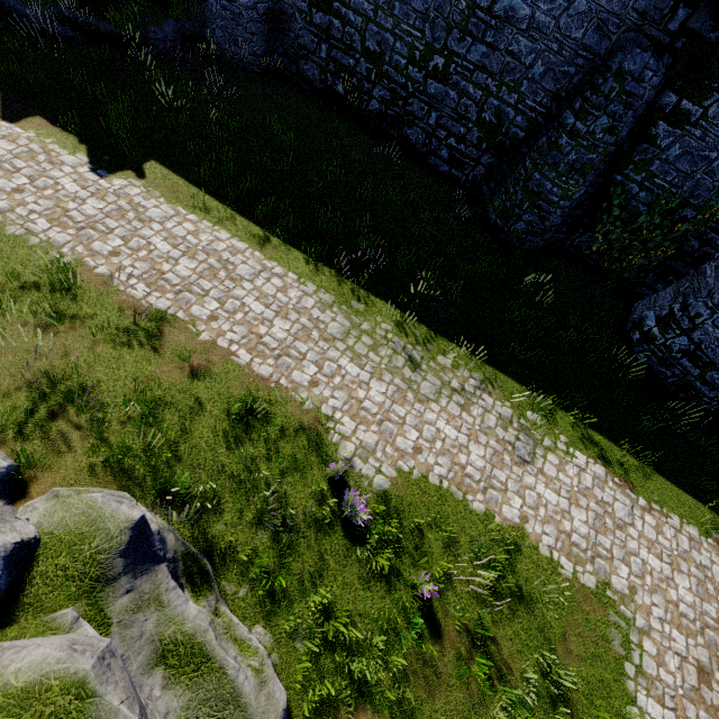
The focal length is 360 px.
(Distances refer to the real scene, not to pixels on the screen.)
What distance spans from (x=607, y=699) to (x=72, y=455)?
34.0 ft

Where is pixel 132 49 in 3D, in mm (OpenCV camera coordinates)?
(-7935, -10795, 12539)

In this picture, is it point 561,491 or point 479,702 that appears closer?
point 479,702

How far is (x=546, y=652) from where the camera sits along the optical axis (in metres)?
6.73

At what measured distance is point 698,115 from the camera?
10523mm

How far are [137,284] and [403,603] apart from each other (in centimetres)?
852

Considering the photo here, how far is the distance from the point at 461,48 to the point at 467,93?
4.23 feet

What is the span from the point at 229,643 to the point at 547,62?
54.6ft

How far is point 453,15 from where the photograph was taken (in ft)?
37.8

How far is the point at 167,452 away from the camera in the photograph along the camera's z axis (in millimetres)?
6352

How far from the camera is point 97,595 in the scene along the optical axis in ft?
13.2

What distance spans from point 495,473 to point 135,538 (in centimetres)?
713

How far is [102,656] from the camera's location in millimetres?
2906

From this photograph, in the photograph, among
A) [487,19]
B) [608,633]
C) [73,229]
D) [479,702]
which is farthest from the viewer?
[487,19]

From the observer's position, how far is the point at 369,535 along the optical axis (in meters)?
6.85

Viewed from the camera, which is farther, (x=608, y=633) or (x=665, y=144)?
(x=665, y=144)

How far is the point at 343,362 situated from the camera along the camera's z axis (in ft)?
28.6

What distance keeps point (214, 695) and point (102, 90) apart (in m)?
15.7

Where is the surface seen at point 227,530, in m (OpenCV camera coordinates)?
(-2.28, 2.96, 6.22)

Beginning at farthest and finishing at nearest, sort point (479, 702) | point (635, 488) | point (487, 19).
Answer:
1. point (487, 19)
2. point (635, 488)
3. point (479, 702)

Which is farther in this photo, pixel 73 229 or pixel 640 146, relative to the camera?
pixel 640 146

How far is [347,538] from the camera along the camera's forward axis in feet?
22.0

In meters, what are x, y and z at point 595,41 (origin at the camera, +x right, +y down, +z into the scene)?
(6.88, -9.27, 10.46)
